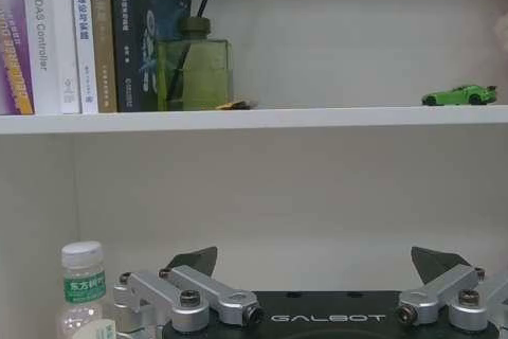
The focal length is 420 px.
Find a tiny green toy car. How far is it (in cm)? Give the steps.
Position in the image: (469, 94)
Opposite edges: (427, 95), (495, 95)
Size in pixels = 495 − 427 = 68 px
Actual size ≈ 7.5 cm
Distance from the camera = focal length × actual size / size in pixels = 420 × 7.5 / 68 = 46.3 cm
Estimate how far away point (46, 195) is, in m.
0.561
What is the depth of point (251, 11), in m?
0.636
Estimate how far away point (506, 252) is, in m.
0.706
